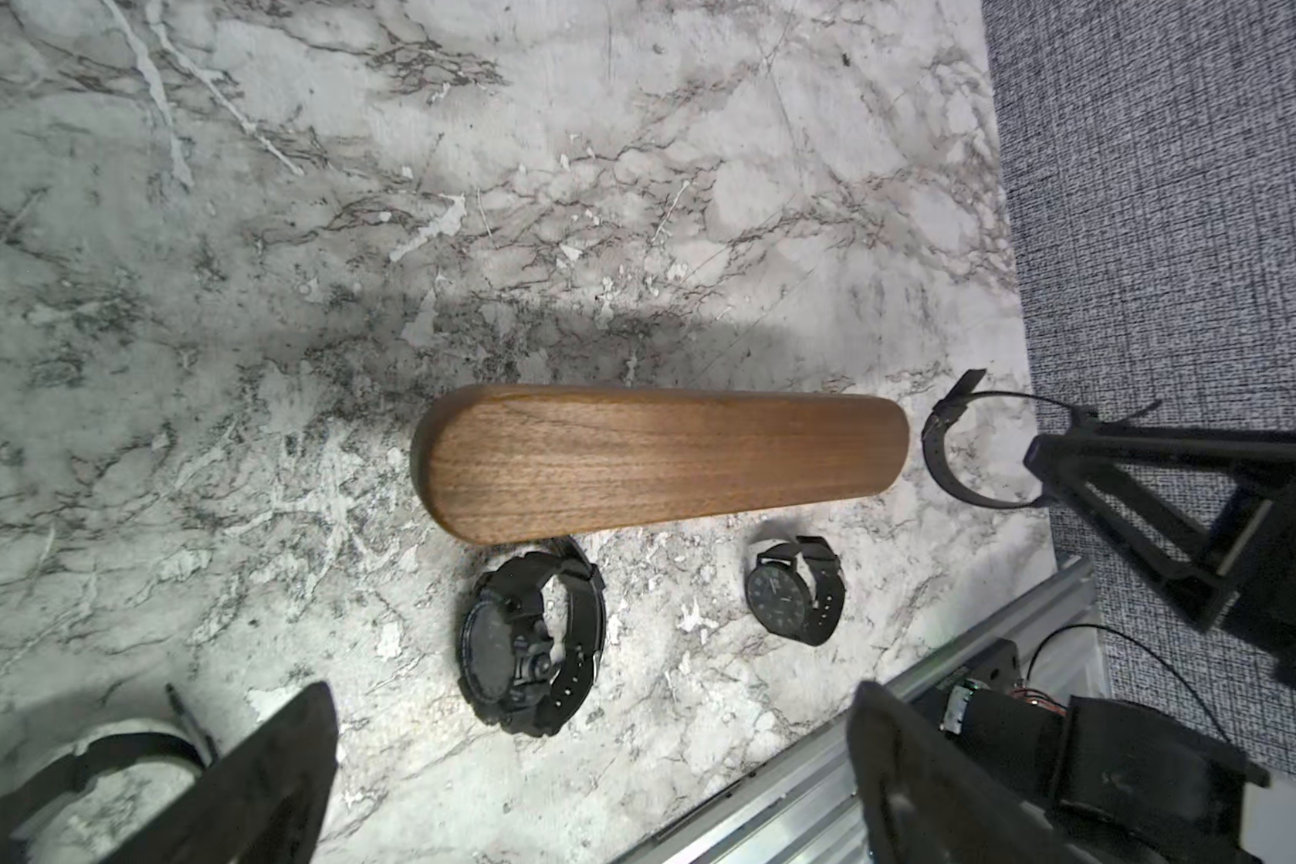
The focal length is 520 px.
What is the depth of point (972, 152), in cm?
49.7
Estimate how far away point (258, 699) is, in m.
0.20
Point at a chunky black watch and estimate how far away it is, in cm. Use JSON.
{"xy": [523, 695], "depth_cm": 19.5}
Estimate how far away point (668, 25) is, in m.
0.32
